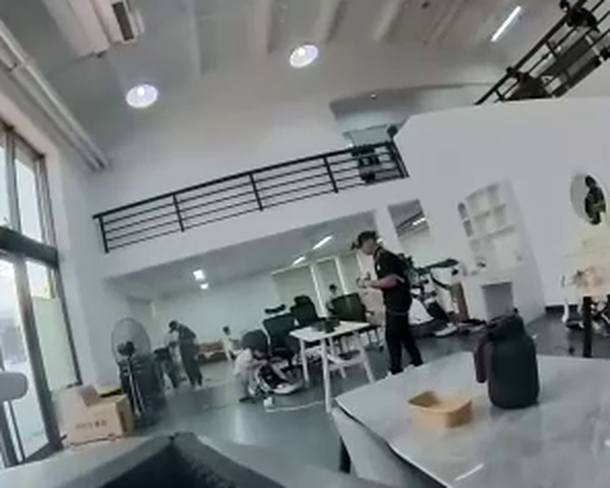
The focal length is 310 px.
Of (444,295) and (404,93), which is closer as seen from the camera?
(444,295)

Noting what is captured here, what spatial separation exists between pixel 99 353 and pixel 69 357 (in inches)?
19.97

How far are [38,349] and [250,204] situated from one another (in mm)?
4166

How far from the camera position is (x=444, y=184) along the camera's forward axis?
5435 mm

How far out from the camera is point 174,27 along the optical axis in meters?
4.492

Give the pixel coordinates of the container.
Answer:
[437, 408]

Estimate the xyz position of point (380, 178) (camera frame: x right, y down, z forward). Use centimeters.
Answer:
(154.4, -132.4, 672.3)

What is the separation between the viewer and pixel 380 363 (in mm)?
4193

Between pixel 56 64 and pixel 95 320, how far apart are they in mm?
4285

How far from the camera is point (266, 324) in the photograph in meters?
4.719

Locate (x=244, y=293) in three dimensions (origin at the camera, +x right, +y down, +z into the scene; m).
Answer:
(-1.407, 1.179, 7.388)

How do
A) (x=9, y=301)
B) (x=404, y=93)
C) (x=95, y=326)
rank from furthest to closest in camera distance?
(x=404, y=93) → (x=95, y=326) → (x=9, y=301)

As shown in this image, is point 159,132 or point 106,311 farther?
point 159,132

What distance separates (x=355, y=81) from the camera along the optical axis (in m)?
6.866

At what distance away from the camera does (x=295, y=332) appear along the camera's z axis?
142.13 inches

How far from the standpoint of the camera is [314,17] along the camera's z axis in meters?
6.044

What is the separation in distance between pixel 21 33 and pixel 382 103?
292.97 inches

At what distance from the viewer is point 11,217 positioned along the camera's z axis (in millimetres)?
2641
